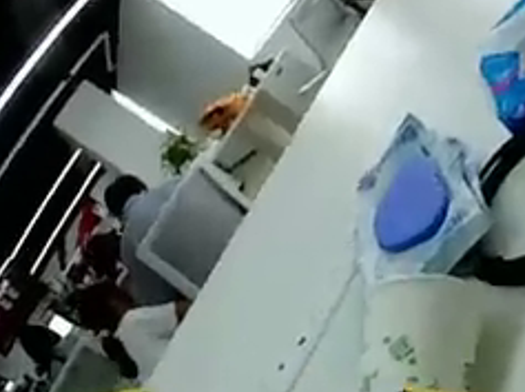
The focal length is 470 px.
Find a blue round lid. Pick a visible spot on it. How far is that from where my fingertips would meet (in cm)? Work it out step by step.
Where the fingertips would meet: at (282, 358), depth ≈ 12.4 cm
Blue round lid: at (413, 209), depth ≈ 37.5 cm
Ahead = object depth - fingertip depth = 37.5 - 12.4 = 25.1 cm
Right of the fingertips ≈ 10.2 cm
Down from the fingertips ≈ -2.5 cm
Distance = √(ahead² + right² + down²) = √(25.1² + 10.2² + (-2.5)²) = 27.2 cm
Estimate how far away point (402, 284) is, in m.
0.247
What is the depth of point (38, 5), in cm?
414.2
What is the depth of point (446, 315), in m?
0.224
